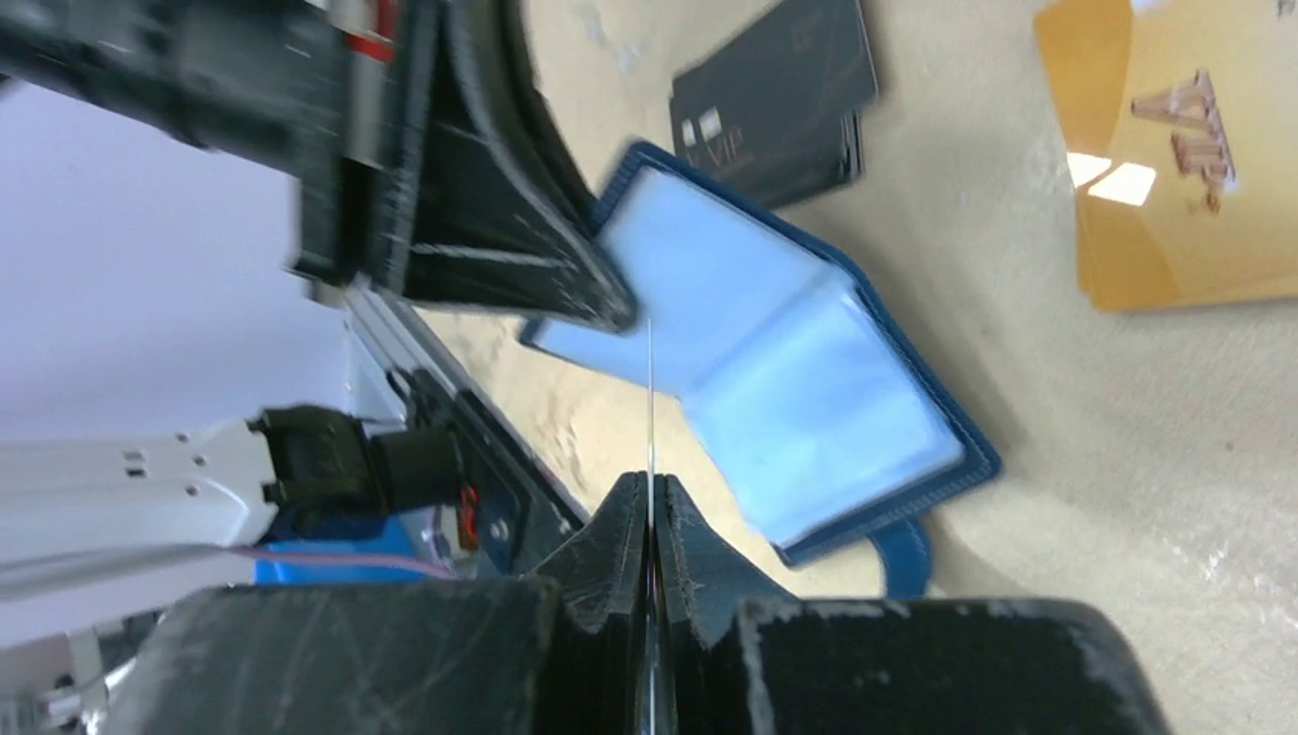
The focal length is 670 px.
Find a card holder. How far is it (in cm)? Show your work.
Pixel: (799, 378)
Opposite edges: (626, 157), (929, 563)
Apparent span = sqrt((929 - 626)^2 + (563 - 157)^2) = 507 px
Real span: about 16.6 cm
Distance from the camera = focal length * real span / apparent span = 670 * 16.6 / 507 = 21.9 cm
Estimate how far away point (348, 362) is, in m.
0.726
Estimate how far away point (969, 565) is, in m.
0.224
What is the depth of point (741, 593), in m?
0.079
